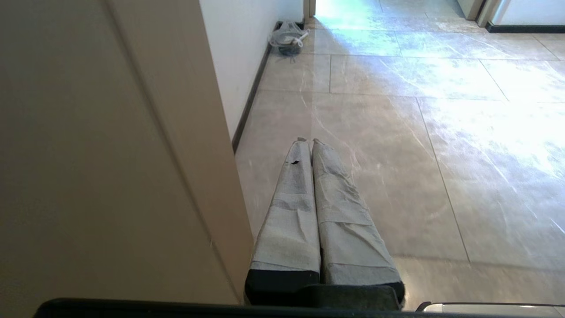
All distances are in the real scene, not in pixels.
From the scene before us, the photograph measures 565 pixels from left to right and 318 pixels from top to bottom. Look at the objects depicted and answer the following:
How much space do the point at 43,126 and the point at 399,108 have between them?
53.47 inches

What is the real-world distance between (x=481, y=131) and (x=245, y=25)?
108.3 cm

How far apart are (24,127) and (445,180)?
112.6cm

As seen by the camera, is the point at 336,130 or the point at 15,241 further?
the point at 336,130

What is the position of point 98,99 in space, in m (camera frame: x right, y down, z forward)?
(-0.111, -0.039, 0.173)

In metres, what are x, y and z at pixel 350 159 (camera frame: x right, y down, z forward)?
(0.262, -0.018, 1.096)

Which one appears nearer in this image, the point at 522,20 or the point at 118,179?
the point at 118,179

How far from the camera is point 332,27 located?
6.482 ft

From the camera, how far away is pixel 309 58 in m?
1.67

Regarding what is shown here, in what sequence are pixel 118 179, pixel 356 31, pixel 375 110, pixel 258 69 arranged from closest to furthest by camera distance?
1. pixel 118 179
2. pixel 375 110
3. pixel 258 69
4. pixel 356 31

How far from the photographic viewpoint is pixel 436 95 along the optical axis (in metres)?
1.37

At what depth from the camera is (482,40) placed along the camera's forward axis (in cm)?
176.7

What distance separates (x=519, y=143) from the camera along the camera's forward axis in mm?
1124

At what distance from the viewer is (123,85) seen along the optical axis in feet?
0.68

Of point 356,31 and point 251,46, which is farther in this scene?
point 356,31

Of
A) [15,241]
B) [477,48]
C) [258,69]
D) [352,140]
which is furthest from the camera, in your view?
[477,48]

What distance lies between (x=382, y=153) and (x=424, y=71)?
0.72 metres

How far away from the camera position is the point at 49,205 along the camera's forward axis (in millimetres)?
139

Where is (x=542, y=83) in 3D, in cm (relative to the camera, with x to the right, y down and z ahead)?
(129.4, -40.5, 141.3)

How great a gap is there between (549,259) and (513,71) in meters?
1.13

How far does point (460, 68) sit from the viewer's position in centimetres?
154.1

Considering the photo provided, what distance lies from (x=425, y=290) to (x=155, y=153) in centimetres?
78.3

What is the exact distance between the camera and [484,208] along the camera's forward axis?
924 millimetres
